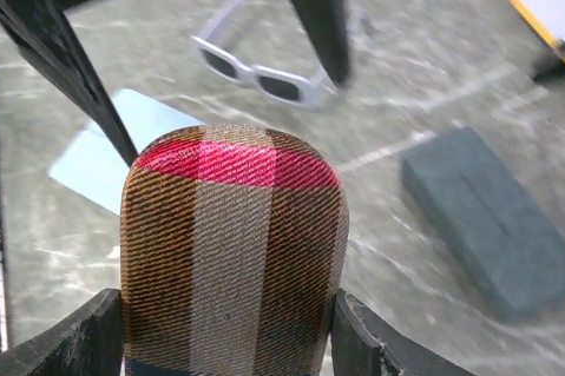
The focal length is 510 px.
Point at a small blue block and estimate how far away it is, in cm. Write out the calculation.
Pixel: (524, 265)
Endpoints: (429, 140), (551, 303)
Size in pixels = sqrt((551 - 429)^2 + (303 - 140)^2) = 204 px
True size: about 16.2 cm
Depth = focal length * true size / size in pixels = 510 * 16.2 / 204 = 40.5 cm
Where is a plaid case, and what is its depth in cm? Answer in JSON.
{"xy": [235, 210], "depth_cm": 12.3}
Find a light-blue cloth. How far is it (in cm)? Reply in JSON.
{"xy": [89, 169], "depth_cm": 53.7}
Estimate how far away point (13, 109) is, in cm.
60.2
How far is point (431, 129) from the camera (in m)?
0.483
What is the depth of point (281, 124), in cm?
51.8
